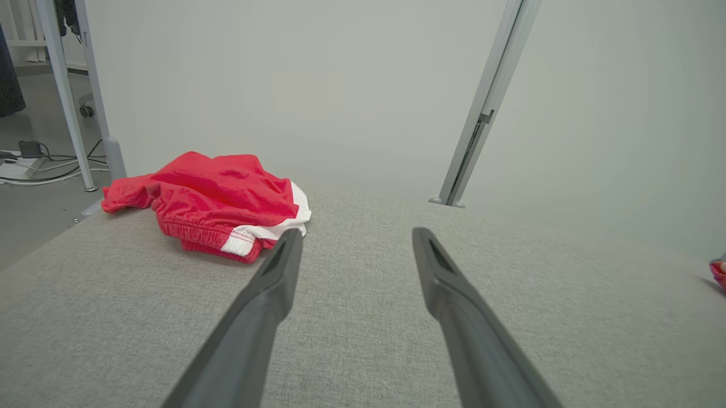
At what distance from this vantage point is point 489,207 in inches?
34.21

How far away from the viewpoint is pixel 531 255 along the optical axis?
36.4 centimetres

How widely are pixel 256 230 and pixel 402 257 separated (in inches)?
6.21

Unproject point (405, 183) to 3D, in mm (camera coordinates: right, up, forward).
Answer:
(137, 104, 851)

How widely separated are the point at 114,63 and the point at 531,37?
1.10 m

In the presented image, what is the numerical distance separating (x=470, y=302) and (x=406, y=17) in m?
0.78

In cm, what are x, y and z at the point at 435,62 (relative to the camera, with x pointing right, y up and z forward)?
(19.0, 39.7, 69.9)

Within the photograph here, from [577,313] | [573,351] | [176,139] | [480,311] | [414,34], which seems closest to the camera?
[480,311]

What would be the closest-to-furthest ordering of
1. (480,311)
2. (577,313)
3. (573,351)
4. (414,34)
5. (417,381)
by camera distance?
(480,311) → (417,381) → (573,351) → (577,313) → (414,34)

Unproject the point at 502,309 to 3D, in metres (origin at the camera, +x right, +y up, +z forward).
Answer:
(0.137, -0.090, 0.265)

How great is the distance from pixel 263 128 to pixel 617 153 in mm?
1039

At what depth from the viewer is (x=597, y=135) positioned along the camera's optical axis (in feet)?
2.49

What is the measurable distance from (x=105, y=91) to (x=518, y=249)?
1.10 metres

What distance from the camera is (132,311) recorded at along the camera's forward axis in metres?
0.21

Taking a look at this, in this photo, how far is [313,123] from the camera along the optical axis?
0.78 metres

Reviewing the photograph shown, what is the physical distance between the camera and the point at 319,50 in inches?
27.28

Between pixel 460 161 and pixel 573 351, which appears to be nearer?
pixel 573 351

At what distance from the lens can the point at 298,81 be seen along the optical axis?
73.0 centimetres

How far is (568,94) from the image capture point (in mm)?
719

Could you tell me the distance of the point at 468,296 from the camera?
7.3 centimetres

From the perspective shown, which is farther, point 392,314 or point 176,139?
point 176,139

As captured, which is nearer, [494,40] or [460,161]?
[494,40]

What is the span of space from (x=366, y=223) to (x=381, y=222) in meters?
0.02
